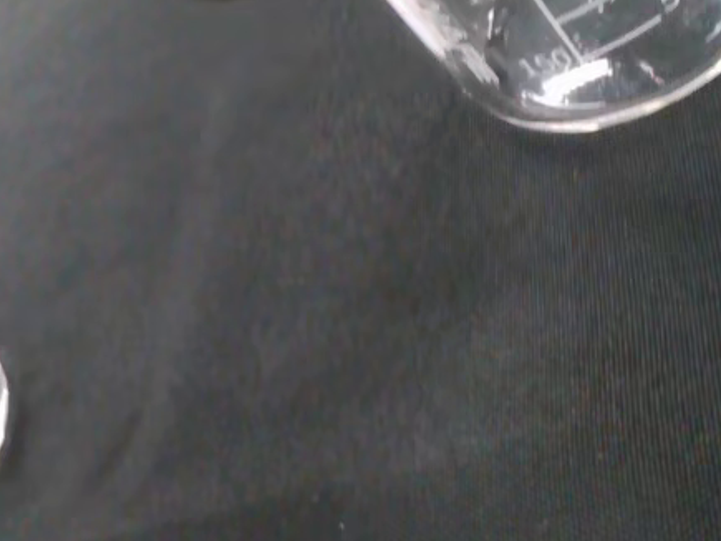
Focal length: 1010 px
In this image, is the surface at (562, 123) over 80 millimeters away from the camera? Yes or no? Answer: yes
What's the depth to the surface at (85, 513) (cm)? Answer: 20.3 centimeters
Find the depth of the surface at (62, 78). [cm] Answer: 31.6 centimeters
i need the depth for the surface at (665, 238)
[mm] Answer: 154 millimeters
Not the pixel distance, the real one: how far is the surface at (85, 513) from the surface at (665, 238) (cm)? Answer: 12.4 centimeters
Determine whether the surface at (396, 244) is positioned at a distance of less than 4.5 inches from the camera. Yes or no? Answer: no
